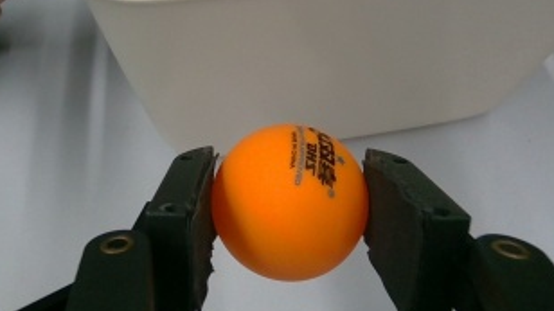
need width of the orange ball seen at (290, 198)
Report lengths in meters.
approx. 0.032 meters
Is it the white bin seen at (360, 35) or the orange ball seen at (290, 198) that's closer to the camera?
the orange ball
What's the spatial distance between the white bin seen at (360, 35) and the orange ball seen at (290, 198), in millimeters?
approx. 120 millimeters
